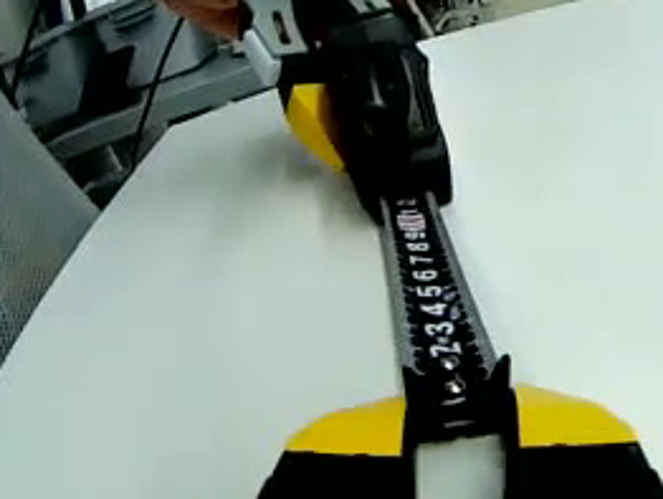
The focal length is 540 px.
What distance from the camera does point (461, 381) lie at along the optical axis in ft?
0.410

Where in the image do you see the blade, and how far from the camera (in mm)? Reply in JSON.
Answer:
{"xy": [433, 302], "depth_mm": 158}

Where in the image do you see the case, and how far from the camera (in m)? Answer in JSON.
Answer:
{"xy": [393, 135], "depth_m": 0.219}

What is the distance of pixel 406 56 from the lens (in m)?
0.221

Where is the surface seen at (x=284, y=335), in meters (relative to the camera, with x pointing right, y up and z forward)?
(-0.018, -0.031, 0.192)

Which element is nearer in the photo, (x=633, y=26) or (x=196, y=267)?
(x=196, y=267)

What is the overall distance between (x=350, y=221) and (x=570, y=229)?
0.103 m

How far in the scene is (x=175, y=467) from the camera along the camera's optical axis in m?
0.152

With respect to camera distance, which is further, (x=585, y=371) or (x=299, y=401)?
(x=299, y=401)

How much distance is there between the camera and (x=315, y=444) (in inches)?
3.74

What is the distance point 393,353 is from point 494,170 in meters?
0.120

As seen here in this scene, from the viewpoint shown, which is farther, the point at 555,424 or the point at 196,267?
the point at 196,267

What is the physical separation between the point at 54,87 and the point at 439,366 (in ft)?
4.814

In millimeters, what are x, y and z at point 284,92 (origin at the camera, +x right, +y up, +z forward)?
(-28, 85, 287)

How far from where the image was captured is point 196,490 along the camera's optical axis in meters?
0.142

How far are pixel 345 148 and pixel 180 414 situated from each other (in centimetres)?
14.1

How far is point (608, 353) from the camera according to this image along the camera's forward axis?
0.428 feet

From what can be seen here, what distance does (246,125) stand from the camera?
478mm

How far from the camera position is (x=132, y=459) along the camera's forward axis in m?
0.160
